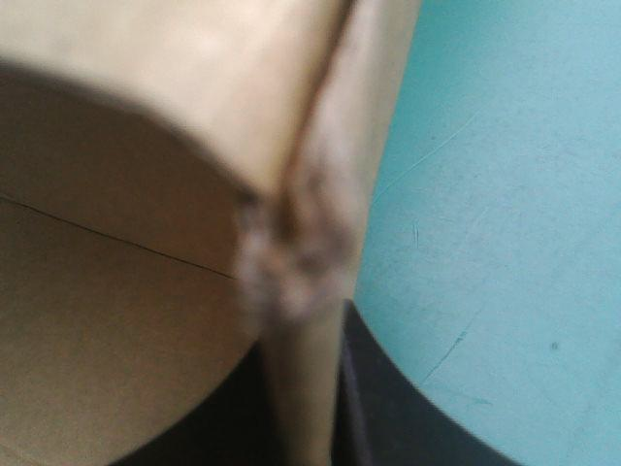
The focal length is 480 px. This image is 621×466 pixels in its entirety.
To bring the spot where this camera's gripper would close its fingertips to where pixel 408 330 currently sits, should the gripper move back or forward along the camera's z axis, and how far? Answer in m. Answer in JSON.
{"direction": "forward", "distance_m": 0.089}

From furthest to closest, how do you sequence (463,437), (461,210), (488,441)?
(461,210) → (488,441) → (463,437)

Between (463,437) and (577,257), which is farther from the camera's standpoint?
(577,257)

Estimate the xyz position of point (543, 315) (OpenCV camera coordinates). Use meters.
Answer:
(0.100, 0.044, 0.206)

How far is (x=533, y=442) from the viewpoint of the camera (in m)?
0.187

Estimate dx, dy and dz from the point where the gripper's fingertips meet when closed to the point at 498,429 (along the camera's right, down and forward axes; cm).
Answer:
(7.3, 5.4, 6.8)

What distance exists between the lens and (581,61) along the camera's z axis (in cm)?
25.7

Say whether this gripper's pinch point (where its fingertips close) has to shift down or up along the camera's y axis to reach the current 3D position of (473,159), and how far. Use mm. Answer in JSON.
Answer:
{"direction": "up", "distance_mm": 58}

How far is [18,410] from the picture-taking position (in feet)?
0.711

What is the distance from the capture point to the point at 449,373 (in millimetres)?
202

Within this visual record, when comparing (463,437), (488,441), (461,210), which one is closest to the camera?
(463,437)

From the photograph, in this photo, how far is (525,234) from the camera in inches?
8.75

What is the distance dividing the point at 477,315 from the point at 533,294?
2.6 centimetres

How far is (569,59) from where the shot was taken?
10.20 inches

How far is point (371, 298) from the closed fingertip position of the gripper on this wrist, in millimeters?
102

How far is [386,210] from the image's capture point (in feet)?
0.782

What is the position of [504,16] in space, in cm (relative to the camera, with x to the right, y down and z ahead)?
(11.2, -11.1, 27.9)

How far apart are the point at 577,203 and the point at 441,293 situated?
77 mm

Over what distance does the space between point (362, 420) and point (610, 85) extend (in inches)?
9.81

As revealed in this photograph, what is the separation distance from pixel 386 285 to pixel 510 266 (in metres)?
0.056

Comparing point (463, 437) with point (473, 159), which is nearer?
point (463, 437)

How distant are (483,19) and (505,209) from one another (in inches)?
4.77

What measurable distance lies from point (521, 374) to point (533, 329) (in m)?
0.019

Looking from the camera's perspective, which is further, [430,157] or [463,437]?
[430,157]

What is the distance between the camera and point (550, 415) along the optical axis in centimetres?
19.0

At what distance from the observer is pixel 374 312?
218 mm

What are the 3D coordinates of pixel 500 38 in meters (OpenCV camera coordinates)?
(0.108, -0.097, 0.273)
